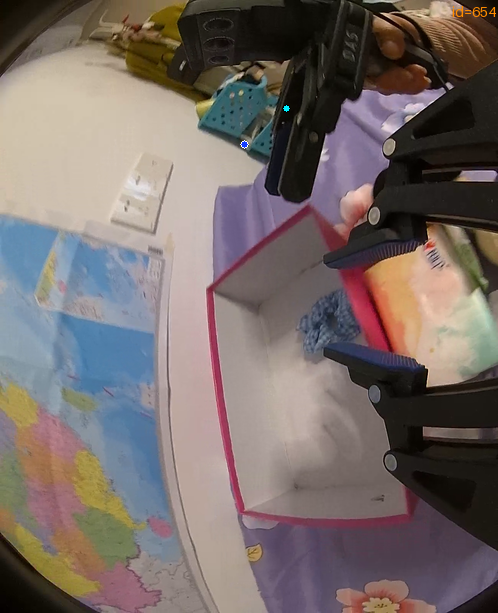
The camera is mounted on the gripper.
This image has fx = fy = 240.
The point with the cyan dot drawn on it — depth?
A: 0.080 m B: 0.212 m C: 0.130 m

C: 0.130 m

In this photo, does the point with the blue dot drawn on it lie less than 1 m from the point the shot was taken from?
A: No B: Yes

B: Yes

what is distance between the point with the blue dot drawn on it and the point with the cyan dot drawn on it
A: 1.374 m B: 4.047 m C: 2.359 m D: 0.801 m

D: 0.801 m

